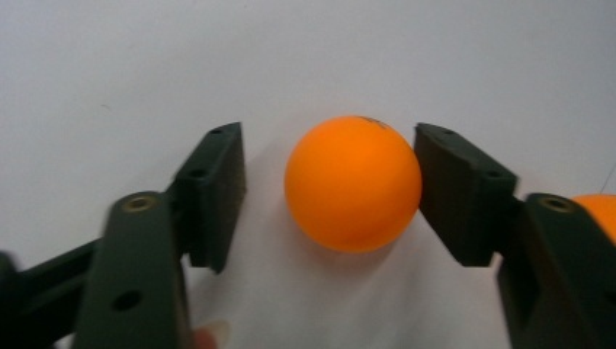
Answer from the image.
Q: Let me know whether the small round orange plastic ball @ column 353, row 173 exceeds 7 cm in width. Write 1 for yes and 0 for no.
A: 0
